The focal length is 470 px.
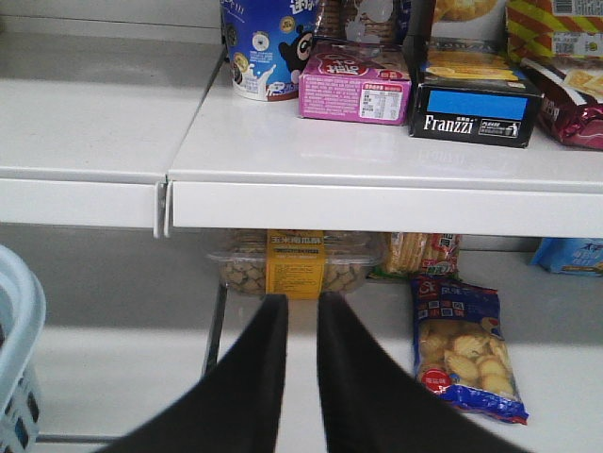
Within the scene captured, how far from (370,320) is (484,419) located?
0.560ft

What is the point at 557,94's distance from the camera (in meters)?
0.349

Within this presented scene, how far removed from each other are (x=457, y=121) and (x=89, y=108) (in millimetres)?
290

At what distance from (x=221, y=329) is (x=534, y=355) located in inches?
15.34

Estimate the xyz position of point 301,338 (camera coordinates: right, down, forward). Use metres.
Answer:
(-0.002, 0.157, 0.583)

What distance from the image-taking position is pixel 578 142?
0.340 meters

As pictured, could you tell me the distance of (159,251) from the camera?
0.713m

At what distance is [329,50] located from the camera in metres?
0.442

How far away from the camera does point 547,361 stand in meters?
0.580

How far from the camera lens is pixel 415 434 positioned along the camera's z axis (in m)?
0.070

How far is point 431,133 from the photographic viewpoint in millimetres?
350

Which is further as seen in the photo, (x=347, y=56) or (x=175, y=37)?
(x=175, y=37)

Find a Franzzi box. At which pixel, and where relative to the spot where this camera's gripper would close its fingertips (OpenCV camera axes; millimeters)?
(470, 100), offset (118, -109, 211)

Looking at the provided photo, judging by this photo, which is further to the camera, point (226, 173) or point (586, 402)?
point (586, 402)

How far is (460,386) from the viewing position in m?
0.507

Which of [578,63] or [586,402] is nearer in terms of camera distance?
[578,63]

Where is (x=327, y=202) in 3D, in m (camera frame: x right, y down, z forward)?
(0.015, -0.006, 0.288)

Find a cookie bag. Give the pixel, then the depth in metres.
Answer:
(466,344), 0.546 metres

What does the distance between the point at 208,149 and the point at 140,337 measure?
34.5cm
